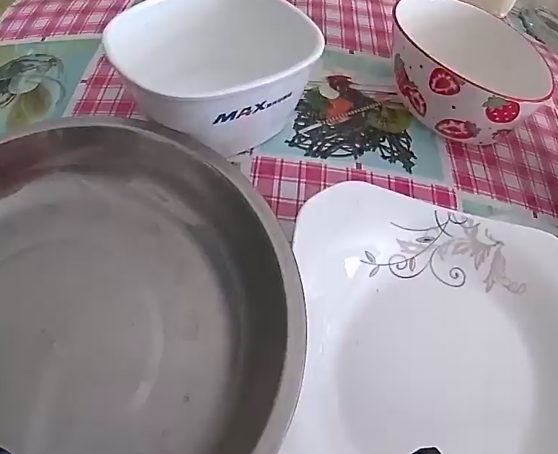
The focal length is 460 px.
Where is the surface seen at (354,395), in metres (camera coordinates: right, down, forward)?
(0.035, 0.073, 0.190)

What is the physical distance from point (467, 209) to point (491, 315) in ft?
0.227

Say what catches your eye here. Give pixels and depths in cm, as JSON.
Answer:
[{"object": "square white plate", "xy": [447, 375], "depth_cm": 20.0}, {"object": "steel pan", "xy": [69, 353], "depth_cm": 19.2}, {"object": "white bowl", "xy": [214, 61], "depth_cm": 29.7}, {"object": "strawberry bowl", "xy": [469, 68], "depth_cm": 31.4}]

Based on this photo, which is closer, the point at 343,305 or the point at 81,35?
the point at 343,305

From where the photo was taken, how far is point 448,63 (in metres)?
0.322

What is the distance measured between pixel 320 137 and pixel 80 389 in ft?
0.655

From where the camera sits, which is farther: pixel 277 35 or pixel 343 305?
pixel 277 35

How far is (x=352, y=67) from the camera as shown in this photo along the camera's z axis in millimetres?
325

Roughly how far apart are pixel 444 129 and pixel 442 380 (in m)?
0.161

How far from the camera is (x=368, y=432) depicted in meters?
0.181

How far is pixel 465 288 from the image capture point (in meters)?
0.226

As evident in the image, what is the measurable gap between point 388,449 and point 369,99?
0.225 meters

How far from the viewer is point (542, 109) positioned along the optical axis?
0.336 metres

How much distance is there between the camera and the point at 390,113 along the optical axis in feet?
0.991

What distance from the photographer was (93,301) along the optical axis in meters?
0.208

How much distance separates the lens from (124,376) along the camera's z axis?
0.621ft

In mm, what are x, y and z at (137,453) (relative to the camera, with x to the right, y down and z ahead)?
(-60, 96, 170)

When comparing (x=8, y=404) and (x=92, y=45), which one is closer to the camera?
(x=8, y=404)
